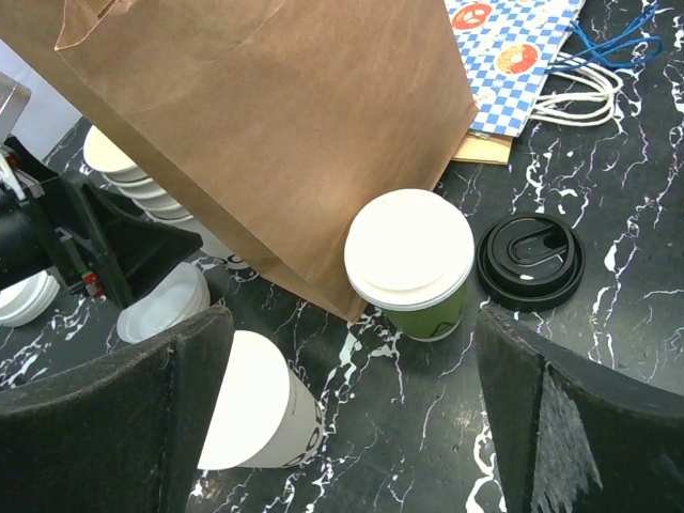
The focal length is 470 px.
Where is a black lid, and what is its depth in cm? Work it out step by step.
Location: (528, 246)
Edges: (530, 214), (530, 311)
Size in the image = 311 - 214 = 97 px
Physical size ≈ 8.4 cm
Depth = focal length × physical size / size in the image = 470 × 8.4 / 97 = 40.7 cm
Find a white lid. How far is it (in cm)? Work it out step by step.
Location: (251, 403)
Edges: (233, 466), (269, 341)
Size in the image = √((269 - 233)² + (466 - 341)²) = 130 px
Physical size ≈ 7.8 cm
Depth = focal length × physical size / size in the image = 470 × 7.8 / 130 = 28.2 cm
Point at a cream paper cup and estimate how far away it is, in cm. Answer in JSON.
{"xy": [264, 435], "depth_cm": 27.8}
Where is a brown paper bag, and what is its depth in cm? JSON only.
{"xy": [286, 106], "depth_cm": 25.5}
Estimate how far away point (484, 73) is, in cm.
50.8
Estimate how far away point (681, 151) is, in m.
0.431
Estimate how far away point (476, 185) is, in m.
0.469
